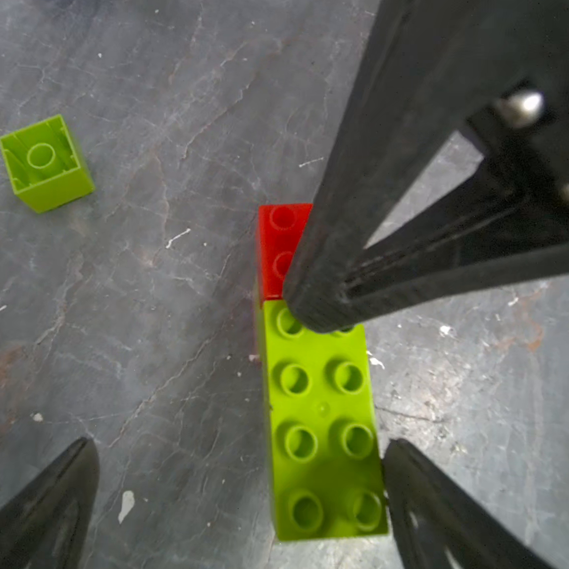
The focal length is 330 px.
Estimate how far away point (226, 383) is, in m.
0.16
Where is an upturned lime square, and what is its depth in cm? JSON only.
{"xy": [46, 160], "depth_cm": 16.6}
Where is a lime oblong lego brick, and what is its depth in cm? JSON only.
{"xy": [323, 422], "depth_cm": 9.7}
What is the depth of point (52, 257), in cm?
17.0
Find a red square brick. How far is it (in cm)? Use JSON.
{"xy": [274, 249], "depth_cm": 11.3}
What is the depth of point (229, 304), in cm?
16.6
